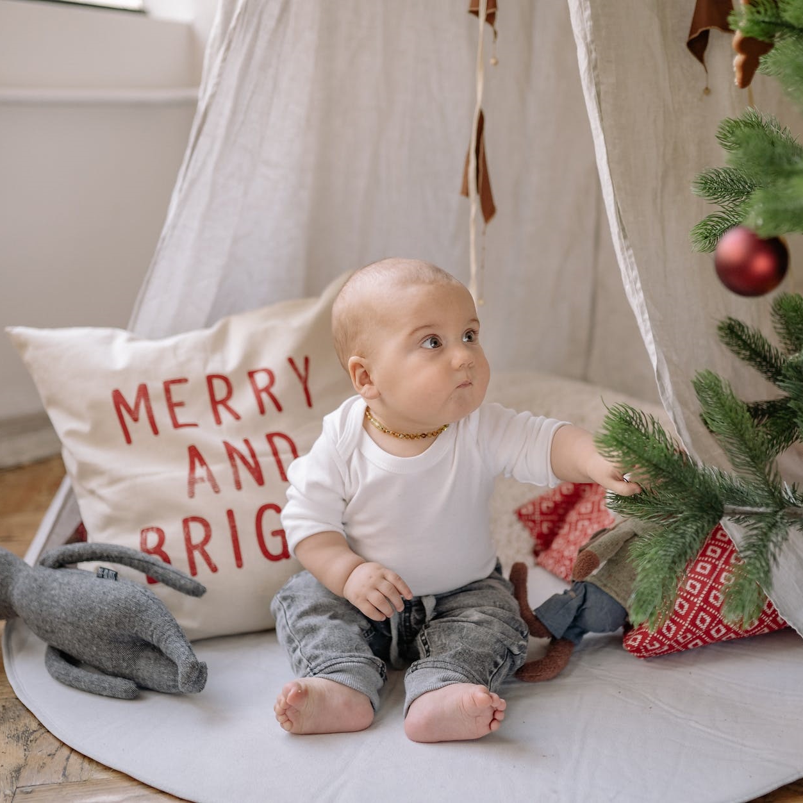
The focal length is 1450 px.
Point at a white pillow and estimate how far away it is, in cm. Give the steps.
Location: (195, 443)
Edges: (170, 338), (238, 630)
Span in pixels = sqrt((238 - 170)**2 + (630 - 338)**2) = 300 px
True span ~ 39.4 cm
Depth = focal length * true span / span in pixels = 1450 * 39.4 / 300 = 190.4 cm
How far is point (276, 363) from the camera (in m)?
1.951
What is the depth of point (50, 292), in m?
2.478
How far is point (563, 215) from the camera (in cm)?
237.8
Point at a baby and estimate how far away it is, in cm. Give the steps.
Location: (409, 516)
Edges: (409, 737), (435, 266)
Span in pixels = sqrt((435 - 409)**2 + (737 - 266)**2) = 472 px
True span ~ 54.8 cm
Depth = focal length * true span / span in pixels = 1450 * 54.8 / 472 = 168.3 cm
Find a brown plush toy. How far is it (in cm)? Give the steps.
Location: (580, 598)
Edges: (519, 678), (642, 522)
Span in pixels = sqrt((642 - 519)**2 + (678 - 522)**2) = 199 px
True span ~ 23.8 cm
Depth = focal length * true span / span in pixels = 1450 * 23.8 / 199 = 173.4 cm
